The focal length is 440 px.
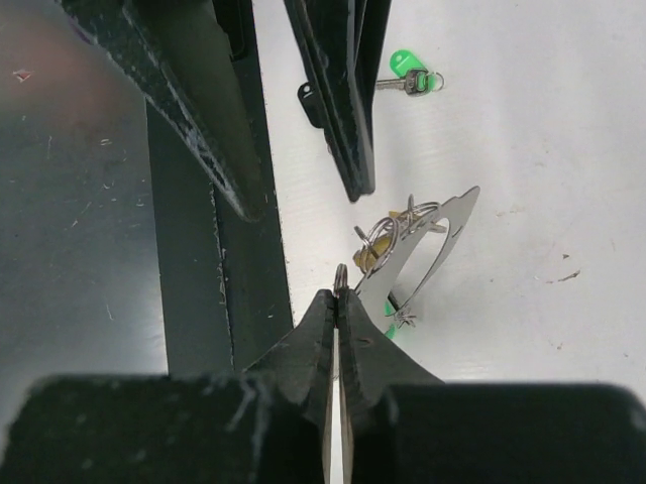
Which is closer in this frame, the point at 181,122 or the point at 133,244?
the point at 181,122

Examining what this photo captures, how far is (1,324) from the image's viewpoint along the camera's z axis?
0.469 meters

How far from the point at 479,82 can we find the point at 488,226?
0.125 metres

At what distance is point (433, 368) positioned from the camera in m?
0.350

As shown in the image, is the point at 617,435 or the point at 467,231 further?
the point at 467,231

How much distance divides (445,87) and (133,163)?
1.021 ft

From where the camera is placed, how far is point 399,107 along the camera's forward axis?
1.256 ft

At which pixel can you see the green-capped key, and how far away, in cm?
[406, 84], 37.9 cm

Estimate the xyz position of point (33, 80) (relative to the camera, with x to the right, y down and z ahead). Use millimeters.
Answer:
(-319, -179, 492)

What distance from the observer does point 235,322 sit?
402mm

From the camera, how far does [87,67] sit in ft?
1.560

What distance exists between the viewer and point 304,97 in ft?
1.329

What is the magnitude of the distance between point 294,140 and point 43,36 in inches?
12.85

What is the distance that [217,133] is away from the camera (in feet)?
0.439

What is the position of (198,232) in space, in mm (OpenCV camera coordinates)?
(-118, -9, 420)

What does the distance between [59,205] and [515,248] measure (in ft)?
1.479

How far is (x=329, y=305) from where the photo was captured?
0.411ft

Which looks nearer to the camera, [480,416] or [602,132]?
[480,416]
